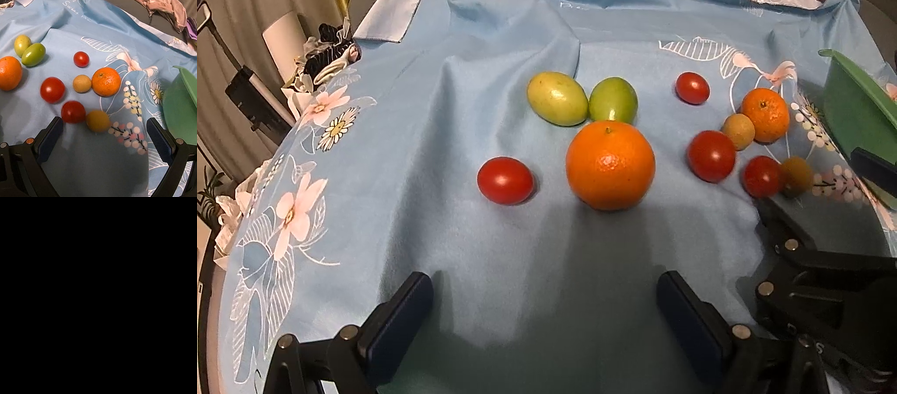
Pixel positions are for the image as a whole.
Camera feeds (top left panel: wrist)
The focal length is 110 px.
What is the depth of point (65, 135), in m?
0.106
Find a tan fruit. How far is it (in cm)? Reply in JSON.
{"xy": [82, 83], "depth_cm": 14.0}
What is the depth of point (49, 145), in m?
0.074
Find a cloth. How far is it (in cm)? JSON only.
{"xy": [99, 25], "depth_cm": 40.6}
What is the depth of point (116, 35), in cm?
37.9
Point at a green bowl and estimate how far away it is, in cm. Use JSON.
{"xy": [193, 106], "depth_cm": 11.3}
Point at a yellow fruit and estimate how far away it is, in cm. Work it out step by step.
Location: (98, 121)
Edge pixels: (87, 125), (109, 117)
Span in pixels = √((109 − 87)² + (125 − 117)²) = 23 px
Real span ≈ 2.5 cm
Distance from the camera = focal length × real span ÷ span in pixels = 110 × 2.5 ÷ 23 = 12.0 cm
